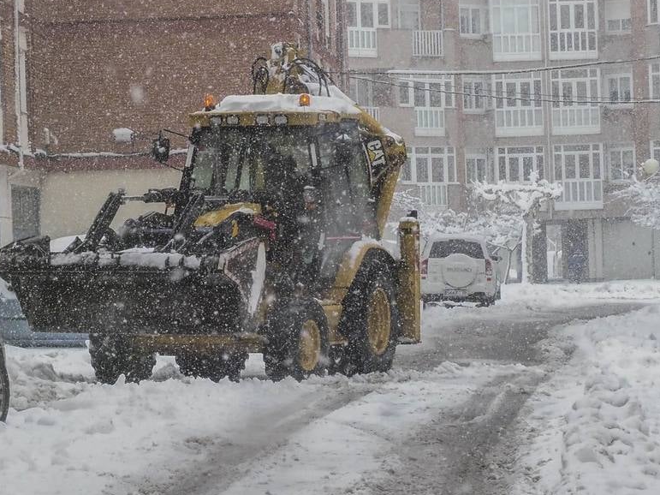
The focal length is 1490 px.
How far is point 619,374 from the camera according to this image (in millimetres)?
15331

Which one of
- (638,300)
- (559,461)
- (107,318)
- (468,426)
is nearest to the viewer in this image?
(559,461)

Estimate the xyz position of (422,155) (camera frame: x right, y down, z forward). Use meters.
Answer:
(4.20, -4.18, 67.66)

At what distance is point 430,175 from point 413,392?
5363 centimetres

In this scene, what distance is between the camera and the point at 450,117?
2678 inches

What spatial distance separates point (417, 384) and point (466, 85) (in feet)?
175

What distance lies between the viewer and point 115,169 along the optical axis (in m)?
37.0

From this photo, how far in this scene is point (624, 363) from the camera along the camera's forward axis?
56.4ft

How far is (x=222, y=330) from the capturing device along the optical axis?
568 inches

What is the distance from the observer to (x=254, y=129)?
1629cm

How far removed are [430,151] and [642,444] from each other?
192 ft

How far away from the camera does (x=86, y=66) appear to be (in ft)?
121

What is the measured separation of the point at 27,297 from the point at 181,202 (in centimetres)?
210

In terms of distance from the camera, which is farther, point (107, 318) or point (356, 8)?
point (356, 8)

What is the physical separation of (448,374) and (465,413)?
3870 millimetres

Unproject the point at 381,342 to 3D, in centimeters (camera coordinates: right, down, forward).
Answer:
(61, 112, 1766)

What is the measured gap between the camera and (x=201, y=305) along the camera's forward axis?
565 inches

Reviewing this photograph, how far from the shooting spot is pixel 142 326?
14.6m

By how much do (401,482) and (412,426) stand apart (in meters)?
2.77

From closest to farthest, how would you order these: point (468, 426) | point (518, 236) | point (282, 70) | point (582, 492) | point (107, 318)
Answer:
point (582, 492)
point (468, 426)
point (107, 318)
point (282, 70)
point (518, 236)

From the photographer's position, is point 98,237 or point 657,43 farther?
point 657,43

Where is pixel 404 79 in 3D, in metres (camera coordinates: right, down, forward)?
(3.34, -7.54, 66.58)

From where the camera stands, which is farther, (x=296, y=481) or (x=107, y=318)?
(x=107, y=318)
